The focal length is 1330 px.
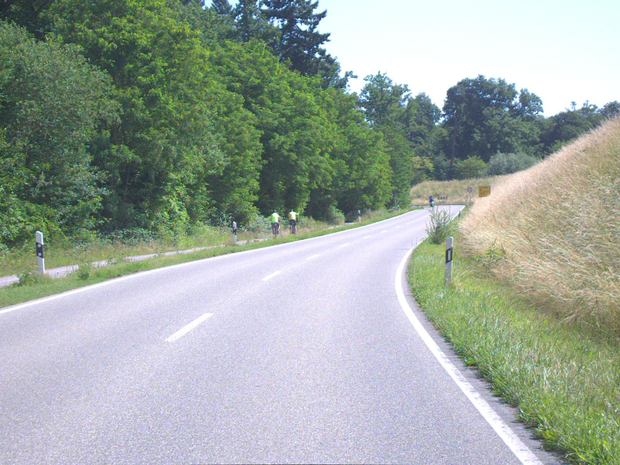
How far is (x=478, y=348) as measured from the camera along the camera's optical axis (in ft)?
44.9

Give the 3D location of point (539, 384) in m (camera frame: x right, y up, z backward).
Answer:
(1.81, -1.19, -10.50)

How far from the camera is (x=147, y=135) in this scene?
57.9 meters

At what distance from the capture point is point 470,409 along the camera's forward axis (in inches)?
414

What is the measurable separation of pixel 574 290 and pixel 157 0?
139 ft

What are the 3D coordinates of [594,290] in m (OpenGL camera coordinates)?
(3.55, -0.72, -16.63)

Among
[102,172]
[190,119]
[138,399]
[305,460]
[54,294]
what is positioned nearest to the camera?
[305,460]

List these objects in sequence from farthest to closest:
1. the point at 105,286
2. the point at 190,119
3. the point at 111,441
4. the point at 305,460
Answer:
the point at 190,119 → the point at 105,286 → the point at 111,441 → the point at 305,460

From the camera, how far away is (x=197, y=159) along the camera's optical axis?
57.4 metres

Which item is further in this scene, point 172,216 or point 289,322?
point 172,216

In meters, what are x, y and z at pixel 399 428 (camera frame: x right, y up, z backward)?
(0.63, -1.37, -9.37)

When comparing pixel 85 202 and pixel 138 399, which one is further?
pixel 85 202

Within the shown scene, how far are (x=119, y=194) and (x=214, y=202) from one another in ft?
48.0

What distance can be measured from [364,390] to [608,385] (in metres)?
2.05

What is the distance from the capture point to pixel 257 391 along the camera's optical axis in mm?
11033

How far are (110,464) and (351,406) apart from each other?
287 centimetres

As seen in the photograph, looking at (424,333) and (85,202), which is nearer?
(424,333)

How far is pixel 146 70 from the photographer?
58609mm

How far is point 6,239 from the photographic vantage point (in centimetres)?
4379

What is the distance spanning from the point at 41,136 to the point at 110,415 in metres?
41.2

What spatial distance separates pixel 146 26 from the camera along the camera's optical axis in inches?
2206

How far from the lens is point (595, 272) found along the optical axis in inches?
747

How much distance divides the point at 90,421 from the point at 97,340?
221 inches
